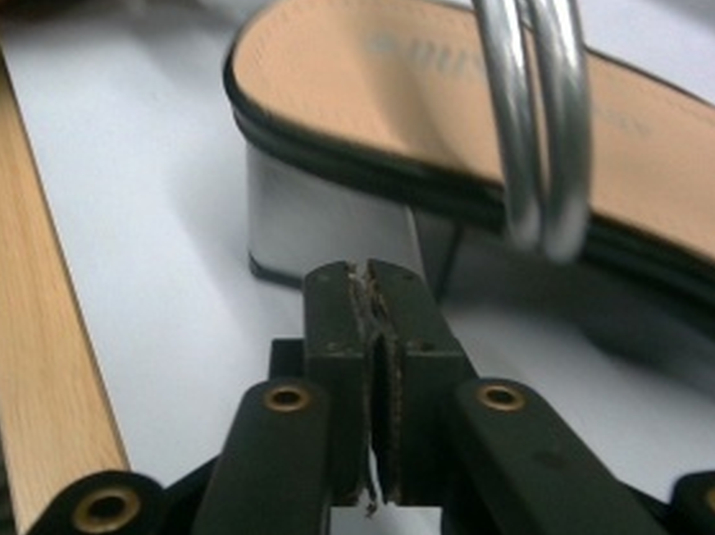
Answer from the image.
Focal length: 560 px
Could you estimate how far point [201, 42] is from the camera? I need it in metres. Roughly is fine.
0.21 metres.
Distance between point [452, 142] and point [201, 42] please
I need it in metres. Roughly is fine.
0.14 metres.
depth of point [452, 142]
I need it in metres. Roughly is fine.
0.10 metres.
Kindly provide the distance between point [172, 403] and point [119, 218]. I need it in metres. Roughly is fine.
0.06 metres.
What's the z-distance of point [670, 451] from the camera? I need it in metres. Roughly is fine.
0.11 metres.
How far away from the viewer does point [539, 362] sit? I need it in metres. Roughly is fine.
0.12 metres.
camera to point [131, 175] distance pls
I need it in metres. Roughly is fine.
0.16 metres.
